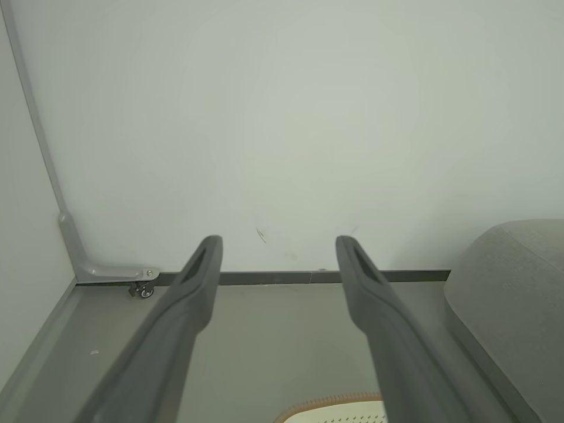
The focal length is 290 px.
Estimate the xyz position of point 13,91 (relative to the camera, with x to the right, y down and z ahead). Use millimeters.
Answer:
(-555, -249, 578)

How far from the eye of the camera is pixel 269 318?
0.785 metres

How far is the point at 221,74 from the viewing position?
64.1 centimetres

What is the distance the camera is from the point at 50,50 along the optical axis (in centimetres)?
59.5

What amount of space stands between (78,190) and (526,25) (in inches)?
45.06

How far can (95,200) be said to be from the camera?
743 mm

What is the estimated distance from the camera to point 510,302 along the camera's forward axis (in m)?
0.545

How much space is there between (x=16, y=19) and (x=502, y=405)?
1.332m

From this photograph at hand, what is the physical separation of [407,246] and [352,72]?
1.789 ft

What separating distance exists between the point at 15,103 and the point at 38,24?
16.8 cm

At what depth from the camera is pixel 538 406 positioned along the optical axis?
466 millimetres

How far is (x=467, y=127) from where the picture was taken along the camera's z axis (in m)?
0.728

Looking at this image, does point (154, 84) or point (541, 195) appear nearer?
point (154, 84)

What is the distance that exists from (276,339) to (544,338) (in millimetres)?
559

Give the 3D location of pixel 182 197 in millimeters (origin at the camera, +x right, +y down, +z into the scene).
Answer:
(-263, -37, 761)

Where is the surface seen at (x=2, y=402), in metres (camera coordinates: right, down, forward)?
(-0.538, 0.366, 0.498)

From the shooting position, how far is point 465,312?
661mm

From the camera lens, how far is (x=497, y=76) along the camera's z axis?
0.672 meters

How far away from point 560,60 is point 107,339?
1312 mm

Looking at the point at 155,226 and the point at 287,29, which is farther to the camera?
the point at 155,226

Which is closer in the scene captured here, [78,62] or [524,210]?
[78,62]
